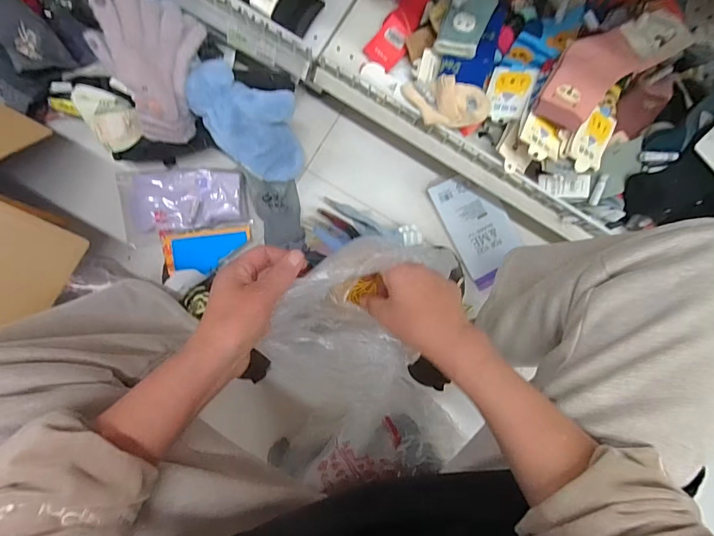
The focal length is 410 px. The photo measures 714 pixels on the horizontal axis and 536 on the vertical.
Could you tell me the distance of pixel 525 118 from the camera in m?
0.590

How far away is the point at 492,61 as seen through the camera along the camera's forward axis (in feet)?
2.016

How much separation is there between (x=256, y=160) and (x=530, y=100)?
42.7 centimetres

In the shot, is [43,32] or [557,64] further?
[43,32]

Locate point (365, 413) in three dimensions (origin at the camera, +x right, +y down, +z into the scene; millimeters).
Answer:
(11, 201, 573)

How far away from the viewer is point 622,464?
0.958ft

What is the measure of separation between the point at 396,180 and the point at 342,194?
0.108 m

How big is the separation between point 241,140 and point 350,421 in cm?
45.5

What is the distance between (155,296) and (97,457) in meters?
0.320

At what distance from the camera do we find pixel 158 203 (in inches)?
27.58

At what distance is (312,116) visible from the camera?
788 mm

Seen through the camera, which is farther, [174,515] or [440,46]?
[440,46]

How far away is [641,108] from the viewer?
61.9cm

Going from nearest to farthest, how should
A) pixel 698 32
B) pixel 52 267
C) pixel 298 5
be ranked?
pixel 52 267 → pixel 298 5 → pixel 698 32

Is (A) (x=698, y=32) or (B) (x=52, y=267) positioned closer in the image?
(B) (x=52, y=267)

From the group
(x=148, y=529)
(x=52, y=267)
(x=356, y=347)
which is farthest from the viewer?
(x=52, y=267)

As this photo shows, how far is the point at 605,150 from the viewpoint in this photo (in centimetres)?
61.4

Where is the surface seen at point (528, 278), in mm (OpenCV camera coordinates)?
(228, 14, 549)

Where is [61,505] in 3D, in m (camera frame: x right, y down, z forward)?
(-0.170, 0.137, 0.238)

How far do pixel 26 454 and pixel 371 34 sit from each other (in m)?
0.694

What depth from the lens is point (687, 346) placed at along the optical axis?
1.106 feet

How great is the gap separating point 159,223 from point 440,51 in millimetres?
522

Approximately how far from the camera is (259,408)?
728 millimetres
